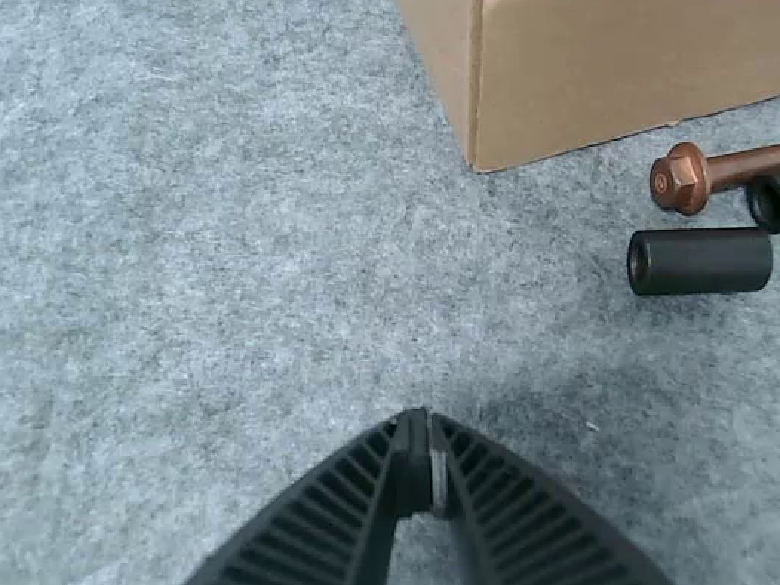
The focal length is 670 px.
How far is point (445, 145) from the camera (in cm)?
20.8
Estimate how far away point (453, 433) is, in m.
0.125
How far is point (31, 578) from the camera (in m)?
0.155
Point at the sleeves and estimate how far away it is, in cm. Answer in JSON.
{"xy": [703, 259], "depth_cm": 17.7}
